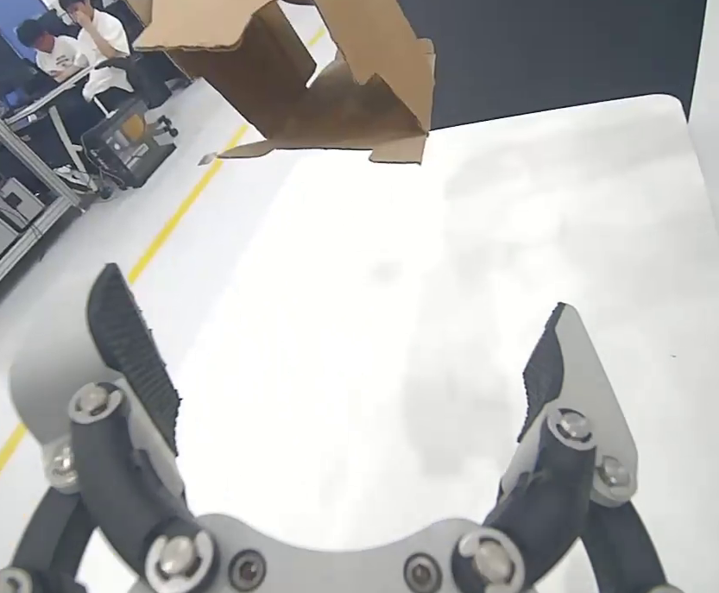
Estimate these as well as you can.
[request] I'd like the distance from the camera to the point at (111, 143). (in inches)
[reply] 101.4 in
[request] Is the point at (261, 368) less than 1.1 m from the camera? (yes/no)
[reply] yes
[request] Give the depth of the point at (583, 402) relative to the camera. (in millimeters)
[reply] 94 mm
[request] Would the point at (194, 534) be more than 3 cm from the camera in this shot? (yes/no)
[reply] yes
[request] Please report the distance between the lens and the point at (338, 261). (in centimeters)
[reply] 56.7 cm
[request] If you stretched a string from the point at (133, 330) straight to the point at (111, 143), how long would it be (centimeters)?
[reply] 311.7 cm
